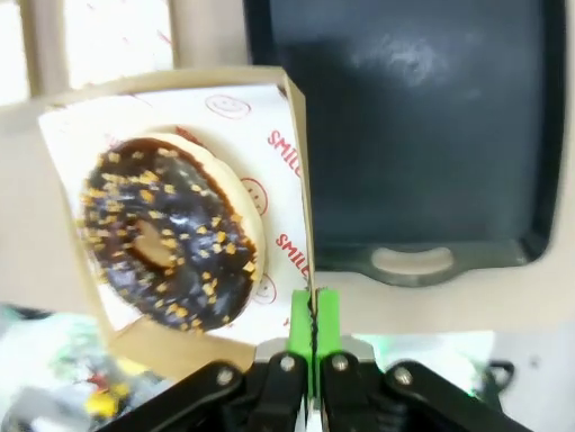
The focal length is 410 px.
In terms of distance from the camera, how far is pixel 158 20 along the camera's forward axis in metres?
0.352

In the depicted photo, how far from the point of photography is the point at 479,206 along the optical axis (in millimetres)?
374

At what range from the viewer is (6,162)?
461mm

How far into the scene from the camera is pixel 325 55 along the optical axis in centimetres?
34.1

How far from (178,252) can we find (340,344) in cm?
7.1

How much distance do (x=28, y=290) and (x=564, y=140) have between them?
73.5 centimetres

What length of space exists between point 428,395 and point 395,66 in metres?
0.306

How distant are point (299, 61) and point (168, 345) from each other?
0.873 feet

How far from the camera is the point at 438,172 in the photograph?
14.46 inches

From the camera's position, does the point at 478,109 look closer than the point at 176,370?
No

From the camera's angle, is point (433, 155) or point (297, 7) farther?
point (433, 155)

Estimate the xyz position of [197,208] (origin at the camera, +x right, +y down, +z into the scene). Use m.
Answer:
(-0.031, -0.002, 0.140)

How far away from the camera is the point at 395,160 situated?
0.370 m

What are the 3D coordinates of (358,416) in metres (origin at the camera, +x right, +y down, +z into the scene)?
(0.016, 0.045, 0.084)

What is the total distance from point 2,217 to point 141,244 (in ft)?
1.650

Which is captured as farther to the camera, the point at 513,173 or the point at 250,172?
the point at 513,173

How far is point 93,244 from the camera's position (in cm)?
16.3

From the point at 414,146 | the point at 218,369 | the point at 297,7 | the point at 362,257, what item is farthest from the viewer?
the point at 362,257

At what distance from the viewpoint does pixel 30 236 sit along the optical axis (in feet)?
1.651

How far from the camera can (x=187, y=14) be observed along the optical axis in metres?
0.351

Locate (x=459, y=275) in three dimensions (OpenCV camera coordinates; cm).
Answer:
(17.1, 6.0, 38.0)

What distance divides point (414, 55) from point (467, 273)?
0.238 m

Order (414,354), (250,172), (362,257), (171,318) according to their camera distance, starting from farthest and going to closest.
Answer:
(414,354)
(362,257)
(171,318)
(250,172)
